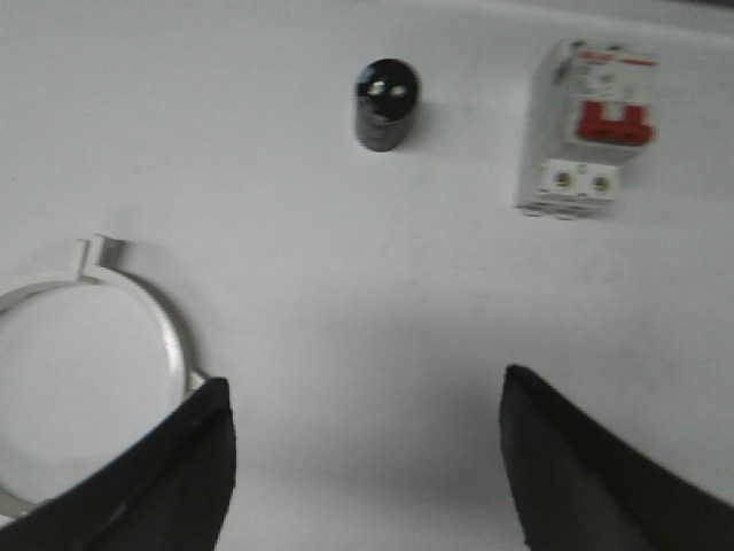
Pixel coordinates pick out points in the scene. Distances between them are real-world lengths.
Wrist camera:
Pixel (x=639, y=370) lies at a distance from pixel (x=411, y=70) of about 19.3 centimetres.
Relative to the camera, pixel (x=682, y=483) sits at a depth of 7.3 centimetres.
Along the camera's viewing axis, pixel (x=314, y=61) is 30.9 centimetres out.
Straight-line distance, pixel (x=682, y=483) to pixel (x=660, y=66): 30.7 centimetres.
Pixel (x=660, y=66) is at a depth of 31.8 centimetres.
